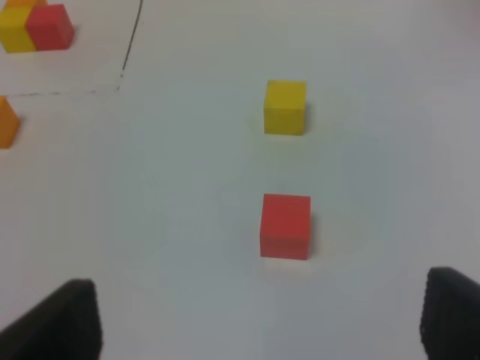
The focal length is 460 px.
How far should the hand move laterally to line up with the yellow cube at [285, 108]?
right 0.051 metres
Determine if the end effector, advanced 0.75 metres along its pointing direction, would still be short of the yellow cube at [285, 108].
nope
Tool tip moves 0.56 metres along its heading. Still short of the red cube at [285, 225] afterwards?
nope
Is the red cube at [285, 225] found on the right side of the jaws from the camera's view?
yep
